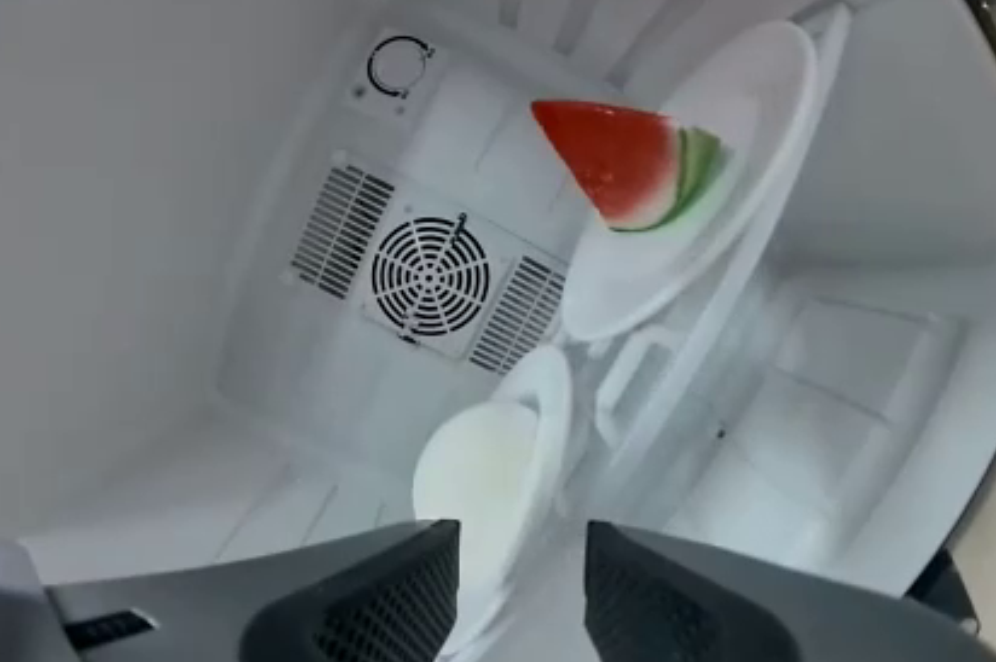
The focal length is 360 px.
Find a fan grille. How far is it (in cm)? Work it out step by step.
Location: (429, 264)
Edge pixels: (426, 218), (433, 336)
Size in pixels = √((433 - 426)² + (336 - 218)²) = 118 px
True size ≈ 8.2 cm
Depth = focal length × true size / size in pixels = 360 × 8.2 / 118 = 25.0 cm
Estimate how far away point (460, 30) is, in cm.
20.0
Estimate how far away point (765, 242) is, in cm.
9.2
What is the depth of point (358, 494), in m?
0.266
